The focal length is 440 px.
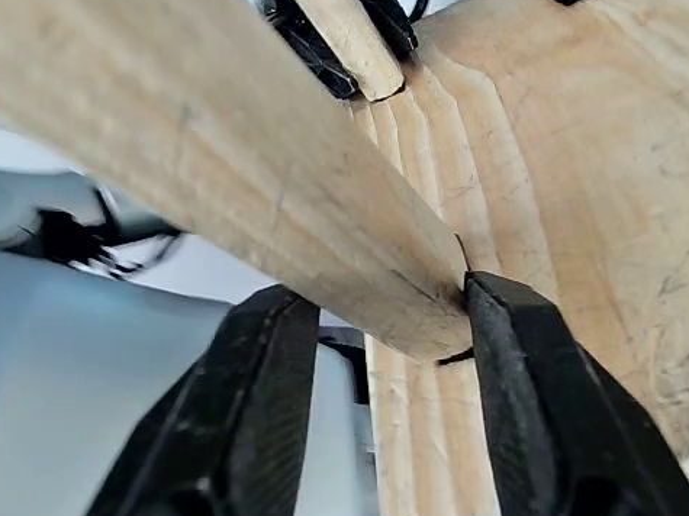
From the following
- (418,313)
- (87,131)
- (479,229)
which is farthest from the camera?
(479,229)

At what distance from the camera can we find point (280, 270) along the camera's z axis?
76mm

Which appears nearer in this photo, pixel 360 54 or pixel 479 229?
pixel 479 229

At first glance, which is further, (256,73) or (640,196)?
(640,196)

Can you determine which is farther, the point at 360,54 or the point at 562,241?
the point at 360,54

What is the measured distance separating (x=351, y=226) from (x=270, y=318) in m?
0.02

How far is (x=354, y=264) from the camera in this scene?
7.9cm

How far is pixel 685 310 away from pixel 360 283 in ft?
0.26

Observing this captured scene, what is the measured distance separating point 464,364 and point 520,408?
0.186 ft

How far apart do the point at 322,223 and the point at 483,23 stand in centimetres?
21.8

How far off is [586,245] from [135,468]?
4.63 inches

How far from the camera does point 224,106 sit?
63 mm

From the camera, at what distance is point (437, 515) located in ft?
0.34

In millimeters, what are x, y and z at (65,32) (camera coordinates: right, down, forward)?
(-33, -27, 56)

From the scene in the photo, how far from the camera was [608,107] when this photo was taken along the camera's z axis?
0.495 feet

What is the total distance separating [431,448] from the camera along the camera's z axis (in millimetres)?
112

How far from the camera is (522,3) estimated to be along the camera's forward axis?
0.23m

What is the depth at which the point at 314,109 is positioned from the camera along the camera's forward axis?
0.240 ft

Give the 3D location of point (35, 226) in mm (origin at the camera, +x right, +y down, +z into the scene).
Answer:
(-231, -23, 357)

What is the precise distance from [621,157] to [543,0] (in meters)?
0.13

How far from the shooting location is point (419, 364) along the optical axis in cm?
12.3

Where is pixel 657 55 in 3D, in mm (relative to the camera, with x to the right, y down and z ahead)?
(117, -75, 157)

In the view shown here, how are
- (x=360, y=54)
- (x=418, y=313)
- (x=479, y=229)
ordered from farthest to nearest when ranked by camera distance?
(x=360, y=54)
(x=479, y=229)
(x=418, y=313)
